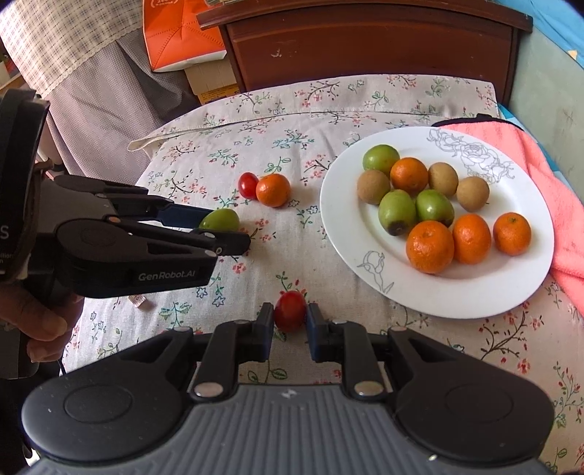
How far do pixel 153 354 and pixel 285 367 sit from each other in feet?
0.32

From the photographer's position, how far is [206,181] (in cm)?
28.3

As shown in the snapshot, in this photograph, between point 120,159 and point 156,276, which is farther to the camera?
point 120,159

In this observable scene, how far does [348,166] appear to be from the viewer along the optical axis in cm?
23.0

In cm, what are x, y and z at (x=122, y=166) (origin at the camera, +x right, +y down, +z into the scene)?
(-37.8, -18.0, 51.7)

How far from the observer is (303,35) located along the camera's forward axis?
28.7 cm

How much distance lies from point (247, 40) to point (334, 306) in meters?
0.36

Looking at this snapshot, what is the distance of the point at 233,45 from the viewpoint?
12.26 inches

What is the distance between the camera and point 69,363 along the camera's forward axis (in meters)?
0.18

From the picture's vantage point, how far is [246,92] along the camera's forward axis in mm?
380

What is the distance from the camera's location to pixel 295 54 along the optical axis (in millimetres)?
315

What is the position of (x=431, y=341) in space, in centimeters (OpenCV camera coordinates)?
(4.7, 3.1, 7.6)

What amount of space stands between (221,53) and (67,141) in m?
0.40

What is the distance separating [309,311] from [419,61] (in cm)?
37.9

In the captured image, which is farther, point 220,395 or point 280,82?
point 280,82

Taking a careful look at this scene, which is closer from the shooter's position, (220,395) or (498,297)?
(220,395)

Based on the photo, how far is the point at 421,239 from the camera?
5.90 inches
